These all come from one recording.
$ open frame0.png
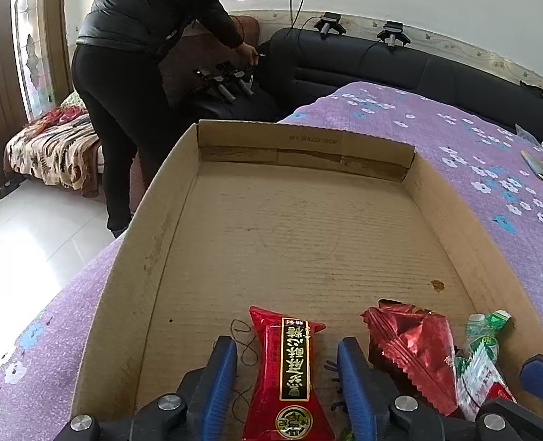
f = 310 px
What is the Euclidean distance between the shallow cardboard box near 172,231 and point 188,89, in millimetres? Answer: Point 188,89 lies at a distance from the shallow cardboard box near 172,231 of about 1244 mm.
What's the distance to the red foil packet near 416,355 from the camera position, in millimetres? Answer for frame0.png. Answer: The red foil packet near 416,355 appears at a camera distance of 93 mm.
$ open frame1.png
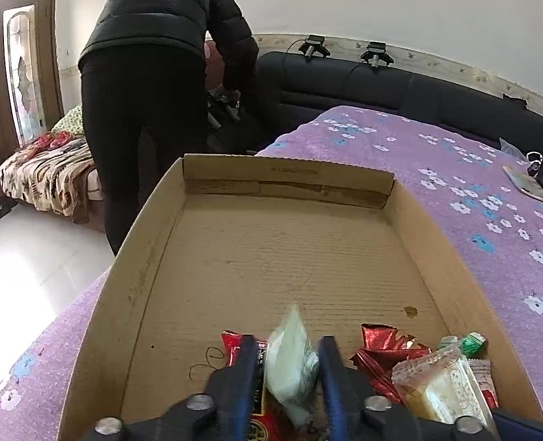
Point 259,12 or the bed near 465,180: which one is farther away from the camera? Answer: Given point 259,12 and the bed near 465,180, the farther one from the lens is point 259,12.
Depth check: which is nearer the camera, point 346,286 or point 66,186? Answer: Comparing point 346,286 and point 66,186, the smaller distance from the camera belongs to point 346,286.
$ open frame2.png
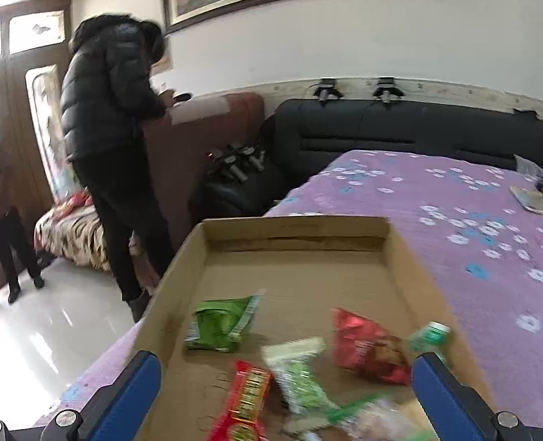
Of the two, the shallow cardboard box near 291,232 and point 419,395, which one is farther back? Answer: Checking the shallow cardboard box near 291,232 against point 419,395, the farther from the camera turns out to be the shallow cardboard box near 291,232.
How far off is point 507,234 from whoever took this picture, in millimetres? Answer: The range from the camera to point 507,234 is 323 mm.
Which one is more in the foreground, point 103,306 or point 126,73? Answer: In this photo, of point 103,306 and point 126,73, the one closer to the camera is point 126,73.
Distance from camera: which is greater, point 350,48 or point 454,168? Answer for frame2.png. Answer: Between point 454,168 and point 350,48, the one that lies farther from the camera is point 350,48.
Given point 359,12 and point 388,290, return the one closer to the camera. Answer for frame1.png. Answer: Of the two, point 359,12 and point 388,290, the one nearest the camera is point 388,290.
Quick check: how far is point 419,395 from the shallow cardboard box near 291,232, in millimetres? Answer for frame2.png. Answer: The segment joining point 419,395 and the shallow cardboard box near 291,232 has a length of 238 mm.
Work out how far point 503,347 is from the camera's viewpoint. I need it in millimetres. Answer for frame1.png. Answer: Point 503,347 lies at roughly 121 mm from the camera.
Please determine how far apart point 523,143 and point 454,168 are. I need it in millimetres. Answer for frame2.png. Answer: The direct distance between point 523,143 and point 454,168 works out to 1047 mm.
